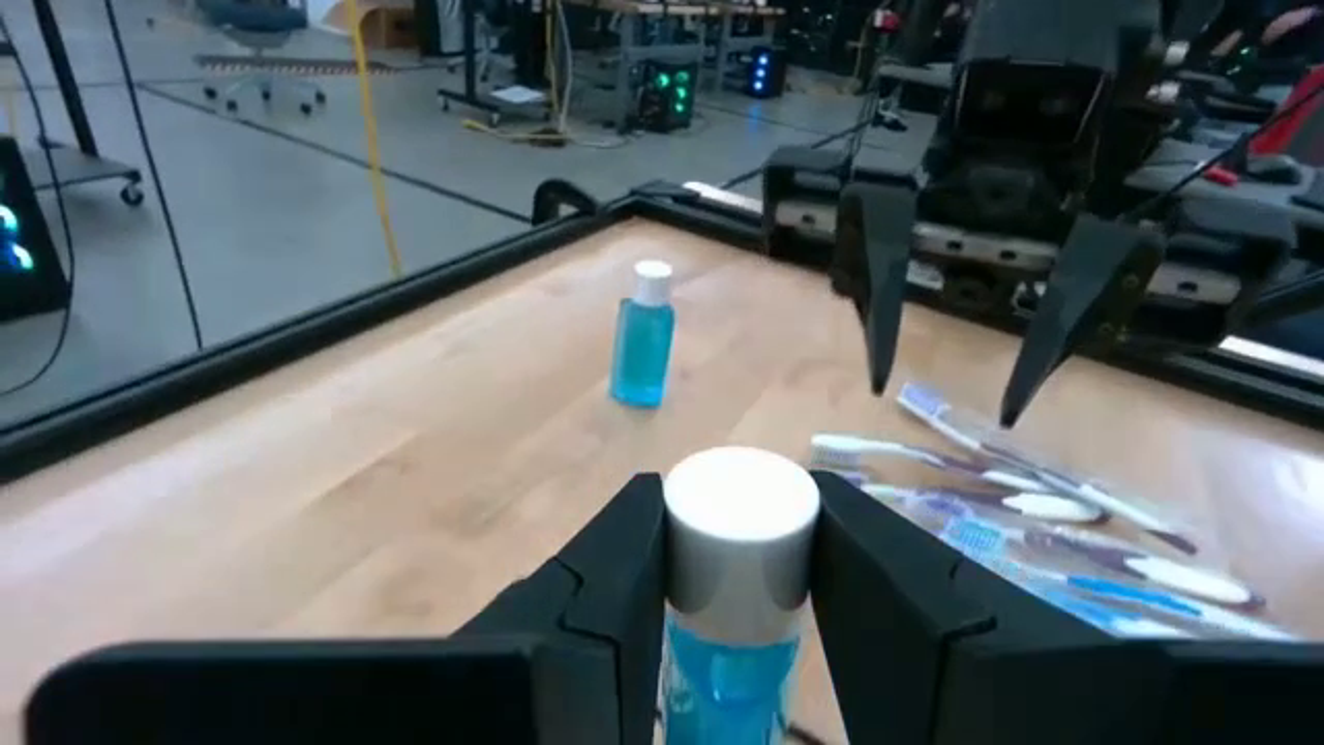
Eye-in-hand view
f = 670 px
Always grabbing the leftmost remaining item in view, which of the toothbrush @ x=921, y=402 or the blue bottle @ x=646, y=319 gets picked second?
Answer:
the toothbrush
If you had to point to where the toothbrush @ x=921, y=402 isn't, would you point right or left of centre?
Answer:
left
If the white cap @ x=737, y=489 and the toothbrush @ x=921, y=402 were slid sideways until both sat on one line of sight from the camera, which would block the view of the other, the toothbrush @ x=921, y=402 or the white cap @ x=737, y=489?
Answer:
the white cap
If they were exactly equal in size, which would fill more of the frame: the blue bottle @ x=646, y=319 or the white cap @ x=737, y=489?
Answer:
the white cap
